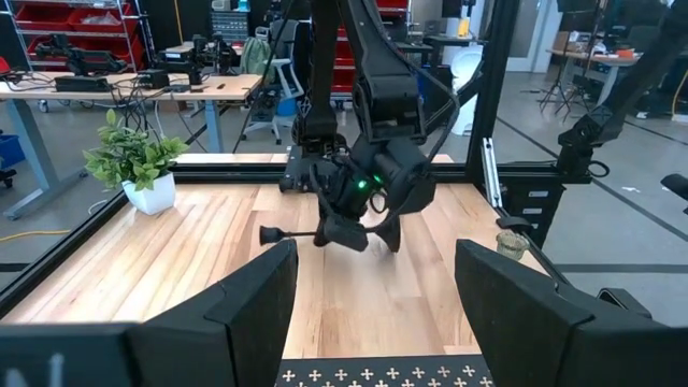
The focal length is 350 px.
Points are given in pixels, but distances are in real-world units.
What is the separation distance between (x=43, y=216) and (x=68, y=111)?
260.0 cm

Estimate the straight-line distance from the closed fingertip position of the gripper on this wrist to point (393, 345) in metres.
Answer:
0.333

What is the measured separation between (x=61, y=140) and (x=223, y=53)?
214.1 centimetres

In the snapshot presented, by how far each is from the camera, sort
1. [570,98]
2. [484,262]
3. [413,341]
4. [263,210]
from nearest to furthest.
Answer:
1. [484,262]
2. [413,341]
3. [263,210]
4. [570,98]

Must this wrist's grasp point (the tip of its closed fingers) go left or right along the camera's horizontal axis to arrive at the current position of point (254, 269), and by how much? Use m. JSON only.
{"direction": "left", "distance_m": 0.032}

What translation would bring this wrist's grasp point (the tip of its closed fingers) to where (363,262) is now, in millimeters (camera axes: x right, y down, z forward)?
(16, 82, 426)

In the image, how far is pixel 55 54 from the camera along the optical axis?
209.3 cm

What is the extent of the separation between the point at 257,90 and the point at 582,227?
2.295 m

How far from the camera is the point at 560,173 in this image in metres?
0.811

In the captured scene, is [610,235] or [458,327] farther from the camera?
[610,235]

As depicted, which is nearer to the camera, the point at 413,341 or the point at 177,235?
the point at 413,341

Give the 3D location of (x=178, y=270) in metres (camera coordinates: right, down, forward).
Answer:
(-0.246, 0.108, 0.507)

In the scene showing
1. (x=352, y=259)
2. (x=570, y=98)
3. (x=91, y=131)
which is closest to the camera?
(x=352, y=259)

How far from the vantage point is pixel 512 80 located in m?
5.350

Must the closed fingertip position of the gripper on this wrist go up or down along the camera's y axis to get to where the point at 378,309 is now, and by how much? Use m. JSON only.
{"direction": "down", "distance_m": 0.127}

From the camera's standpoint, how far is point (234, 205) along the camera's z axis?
0.679m

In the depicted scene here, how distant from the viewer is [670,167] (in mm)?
3216

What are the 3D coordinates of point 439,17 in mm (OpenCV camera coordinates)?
(1112, -2157, 4168)

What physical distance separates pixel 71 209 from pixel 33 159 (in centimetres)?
48.8

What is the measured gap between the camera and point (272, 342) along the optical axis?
0.266 ft

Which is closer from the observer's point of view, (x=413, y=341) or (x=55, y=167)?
(x=413, y=341)

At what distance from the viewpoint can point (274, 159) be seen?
0.901 metres

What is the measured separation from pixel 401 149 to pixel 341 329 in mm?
226

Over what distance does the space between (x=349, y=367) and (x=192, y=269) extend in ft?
1.214

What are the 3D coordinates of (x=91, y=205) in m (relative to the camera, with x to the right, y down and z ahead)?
(-1.741, 0.062, 2.354)

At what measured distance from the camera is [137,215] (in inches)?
25.08

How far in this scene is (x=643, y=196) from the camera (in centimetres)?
268.8
